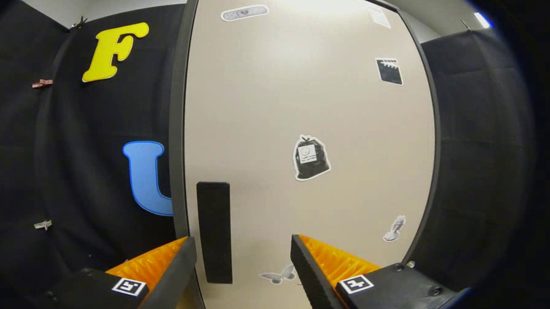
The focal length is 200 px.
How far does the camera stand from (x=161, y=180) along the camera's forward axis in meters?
0.561

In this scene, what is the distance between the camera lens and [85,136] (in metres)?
0.485

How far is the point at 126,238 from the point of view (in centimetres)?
53.8

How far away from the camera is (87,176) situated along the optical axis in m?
0.490

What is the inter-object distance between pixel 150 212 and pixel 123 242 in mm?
220

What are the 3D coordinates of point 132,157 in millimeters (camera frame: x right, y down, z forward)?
(-459, 12, 537)

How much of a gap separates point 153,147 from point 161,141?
0.110ft

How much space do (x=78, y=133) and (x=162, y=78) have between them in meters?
0.409

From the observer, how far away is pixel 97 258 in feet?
1.611

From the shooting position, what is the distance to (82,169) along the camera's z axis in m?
0.481

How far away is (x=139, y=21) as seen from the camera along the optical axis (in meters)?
0.498

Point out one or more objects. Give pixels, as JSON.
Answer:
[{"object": "shoe cabinet door", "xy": [302, 109]}]

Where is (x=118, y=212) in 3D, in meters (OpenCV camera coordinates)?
(-0.550, 0.244, 0.532)

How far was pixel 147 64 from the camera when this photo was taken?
0.537 metres

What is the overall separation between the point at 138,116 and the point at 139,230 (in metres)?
0.469
